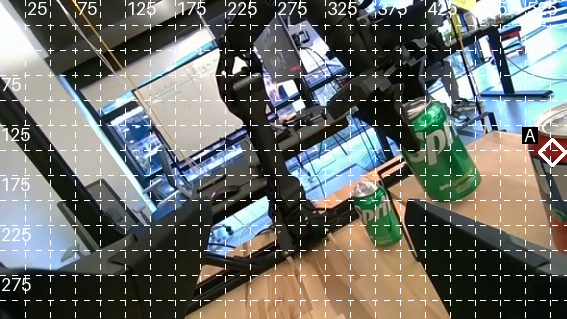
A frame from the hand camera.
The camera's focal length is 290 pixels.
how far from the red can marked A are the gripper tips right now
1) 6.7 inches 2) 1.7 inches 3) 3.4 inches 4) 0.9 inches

1) 6.7 inches

